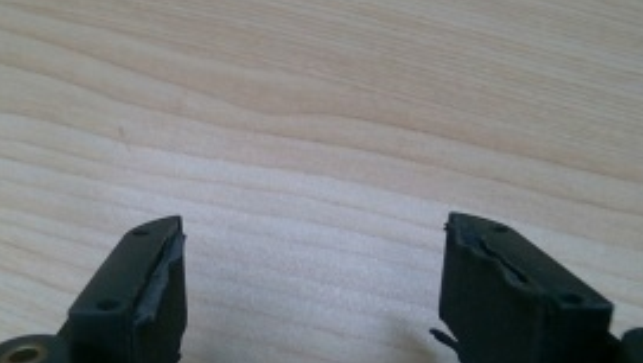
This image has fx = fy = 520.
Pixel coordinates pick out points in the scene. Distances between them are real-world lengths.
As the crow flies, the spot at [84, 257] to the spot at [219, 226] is 33 mm.
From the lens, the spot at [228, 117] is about 148 mm away.
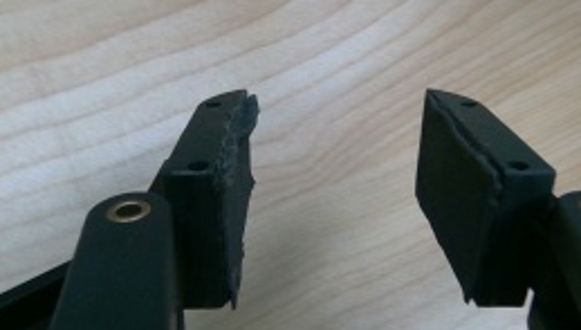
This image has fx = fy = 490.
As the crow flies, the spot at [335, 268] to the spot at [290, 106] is 49 mm.
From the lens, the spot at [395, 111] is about 154 mm away.
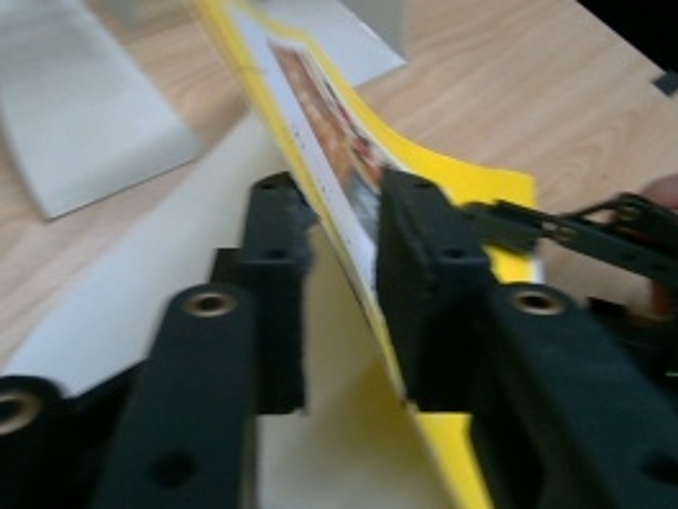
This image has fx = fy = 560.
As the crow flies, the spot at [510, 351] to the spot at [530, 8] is 500 mm.
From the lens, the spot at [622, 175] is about 403 mm away.
